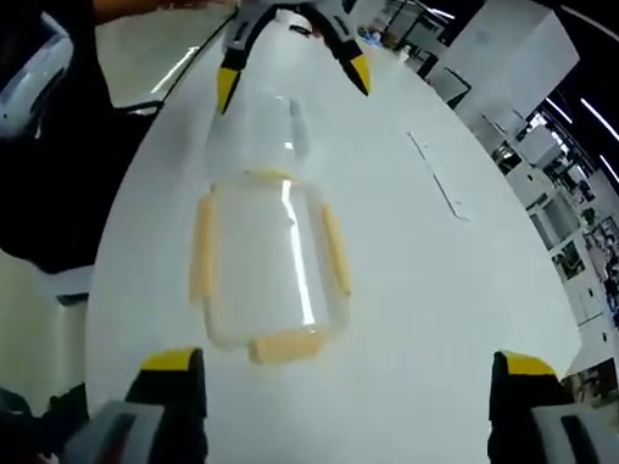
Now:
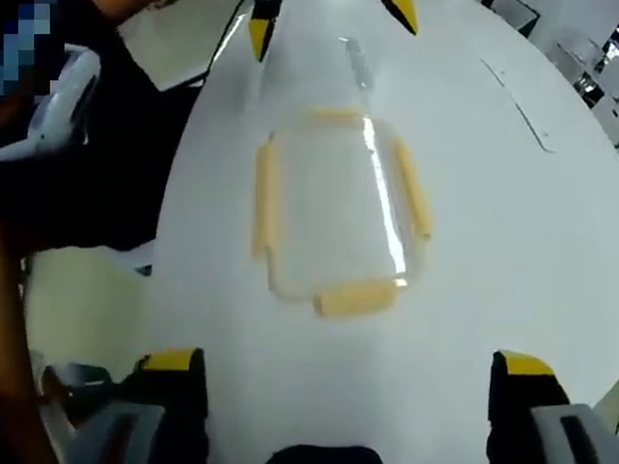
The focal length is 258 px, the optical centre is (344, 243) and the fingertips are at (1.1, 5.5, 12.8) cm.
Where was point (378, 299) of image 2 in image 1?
[306, 348]
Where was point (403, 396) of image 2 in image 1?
[338, 436]
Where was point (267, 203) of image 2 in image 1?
[207, 253]
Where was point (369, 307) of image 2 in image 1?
[299, 355]
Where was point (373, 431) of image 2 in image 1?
out of view
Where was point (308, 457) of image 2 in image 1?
out of view
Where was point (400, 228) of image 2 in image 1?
[324, 284]
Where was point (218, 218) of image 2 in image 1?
[158, 260]
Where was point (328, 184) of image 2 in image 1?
[262, 240]
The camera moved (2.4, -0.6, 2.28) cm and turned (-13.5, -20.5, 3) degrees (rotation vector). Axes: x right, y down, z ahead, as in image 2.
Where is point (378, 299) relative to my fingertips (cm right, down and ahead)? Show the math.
In image 1: (306, 348)
Lens distortion: too large to triangulate
Depth by eye ≈ 21.7 cm
Right of the camera = (x - centre x) * depth / focal length = (378 - 344) * 21.7 / 258 = 2.9 cm
Down from the camera = (y - centre y) * depth / focal length = (299 - 243) * 21.7 / 258 = 4.7 cm
Offset = (right, down, depth) - fingertips = (2.9, 4.7, 21.7) - (1.1, 5.5, 12.8) = (1.8, -0.8, 8.9) cm
Is that point where the fingertips would close? no
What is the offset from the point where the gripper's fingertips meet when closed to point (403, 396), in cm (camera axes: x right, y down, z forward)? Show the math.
In image 1: (338, 436)
Lens distortion: too large to triangulate
Depth by eye ≈ 19.0 cm
Right of the camera ≈ 5.1 cm
Down from the camera ≈ 13.2 cm
Offset = (right, down, depth) - fingertips = (5.1, 13.2, 19.0) - (1.1, 5.5, 12.8) = (4.0, 7.7, 6.2) cm
Is that point where the fingertips would close? no
